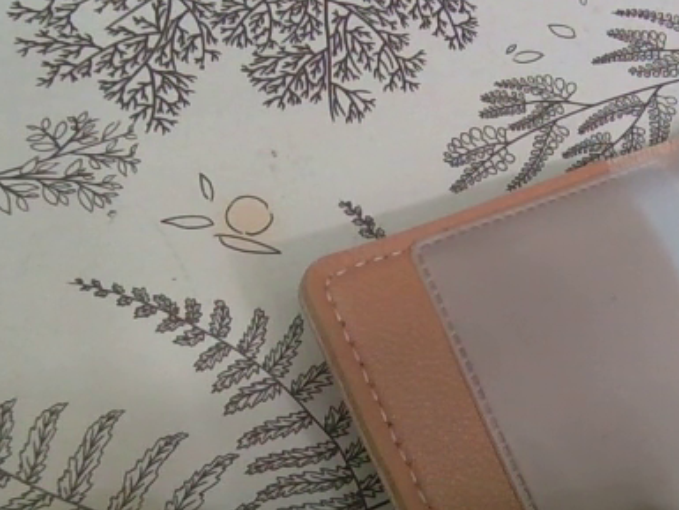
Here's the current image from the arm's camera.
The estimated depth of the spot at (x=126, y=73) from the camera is 5in.
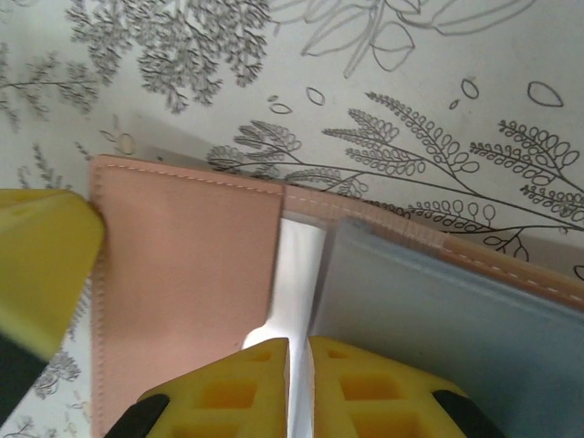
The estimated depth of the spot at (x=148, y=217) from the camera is 4in.
